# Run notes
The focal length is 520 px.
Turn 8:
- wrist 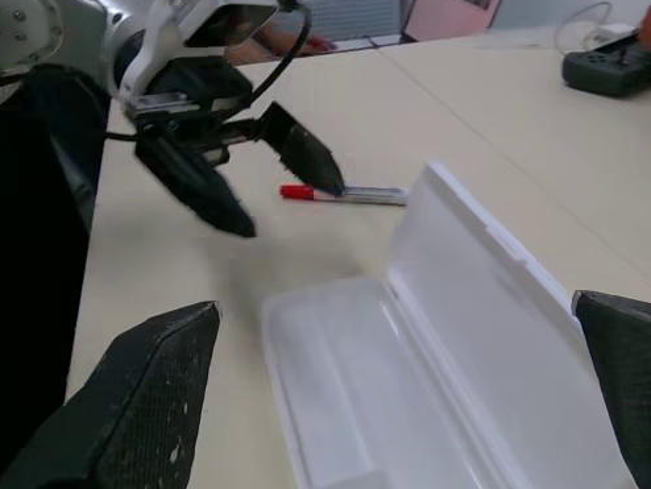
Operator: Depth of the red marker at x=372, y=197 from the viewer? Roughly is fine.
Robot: 448 mm
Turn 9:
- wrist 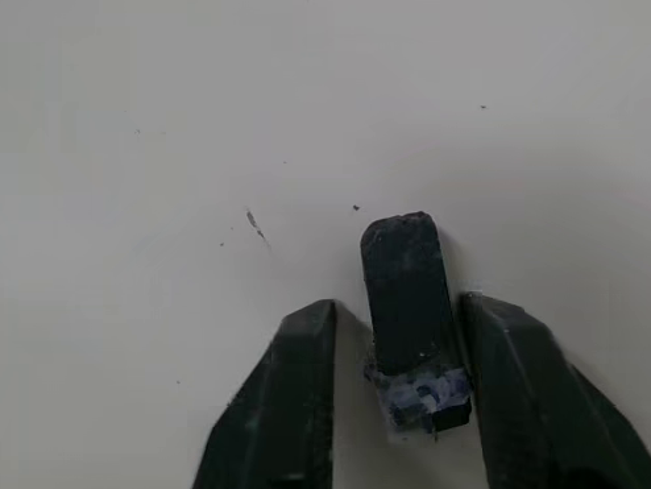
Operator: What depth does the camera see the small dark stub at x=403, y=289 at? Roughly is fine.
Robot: 92 mm
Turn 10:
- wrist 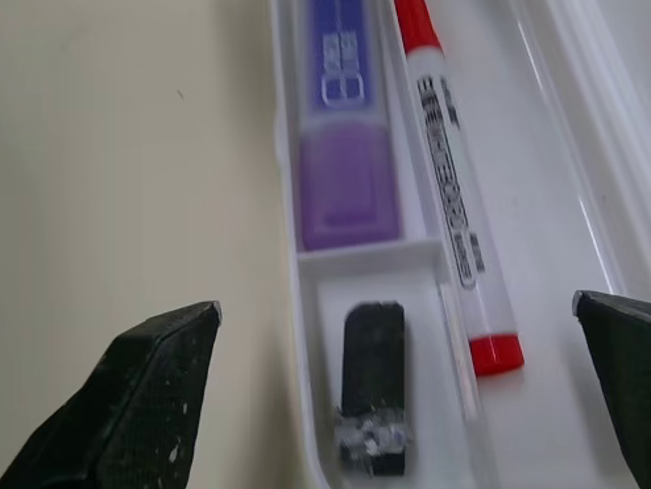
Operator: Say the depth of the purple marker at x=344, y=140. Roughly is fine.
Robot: 149 mm
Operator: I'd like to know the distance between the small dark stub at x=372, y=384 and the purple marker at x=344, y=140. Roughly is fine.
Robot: 69 mm
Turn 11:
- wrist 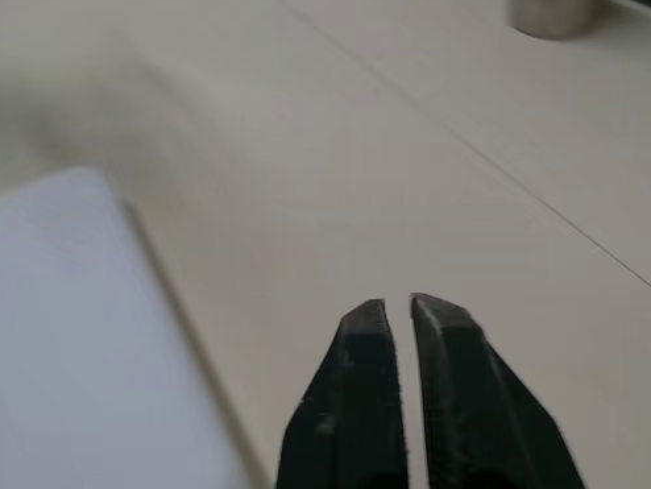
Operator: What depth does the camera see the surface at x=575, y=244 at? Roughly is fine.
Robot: 259 mm
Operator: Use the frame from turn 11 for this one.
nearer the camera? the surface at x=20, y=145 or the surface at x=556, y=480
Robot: the surface at x=556, y=480
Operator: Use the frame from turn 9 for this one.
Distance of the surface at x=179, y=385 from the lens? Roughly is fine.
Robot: 107 mm
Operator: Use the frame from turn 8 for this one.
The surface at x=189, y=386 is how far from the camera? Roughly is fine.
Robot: 84 mm
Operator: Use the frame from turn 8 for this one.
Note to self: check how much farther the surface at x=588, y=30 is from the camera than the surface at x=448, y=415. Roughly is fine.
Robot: 535 mm
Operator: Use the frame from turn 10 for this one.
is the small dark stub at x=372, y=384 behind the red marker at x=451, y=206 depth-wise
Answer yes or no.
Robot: no
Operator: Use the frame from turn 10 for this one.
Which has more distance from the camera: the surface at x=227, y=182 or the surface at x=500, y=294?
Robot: the surface at x=227, y=182
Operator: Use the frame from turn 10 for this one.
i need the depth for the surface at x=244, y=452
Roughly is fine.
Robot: 126 mm
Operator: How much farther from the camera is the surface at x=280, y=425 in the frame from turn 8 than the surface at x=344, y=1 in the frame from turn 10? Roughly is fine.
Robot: 105 mm
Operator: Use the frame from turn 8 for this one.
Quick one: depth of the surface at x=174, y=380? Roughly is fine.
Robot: 78 mm
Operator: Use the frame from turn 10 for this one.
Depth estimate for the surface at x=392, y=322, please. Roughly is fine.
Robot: 129 mm
